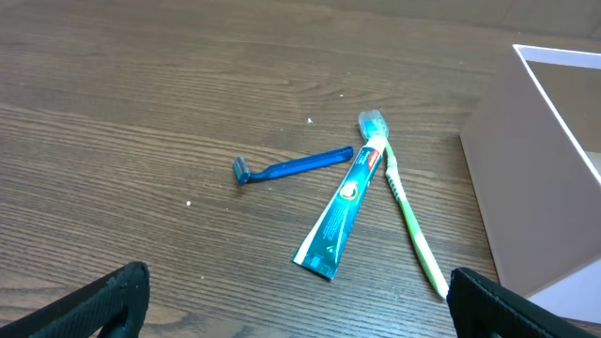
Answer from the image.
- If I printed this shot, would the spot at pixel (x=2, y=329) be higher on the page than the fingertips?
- no
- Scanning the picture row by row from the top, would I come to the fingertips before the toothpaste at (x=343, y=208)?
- no
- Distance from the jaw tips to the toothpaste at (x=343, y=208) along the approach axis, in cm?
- roughly 13.5 cm
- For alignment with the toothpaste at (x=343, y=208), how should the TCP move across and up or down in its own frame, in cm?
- right by 3.3 cm / down by 6.3 cm
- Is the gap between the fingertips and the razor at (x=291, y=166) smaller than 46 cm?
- yes
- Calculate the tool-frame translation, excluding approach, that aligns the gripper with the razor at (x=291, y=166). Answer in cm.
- left by 0.9 cm / down by 4.9 cm
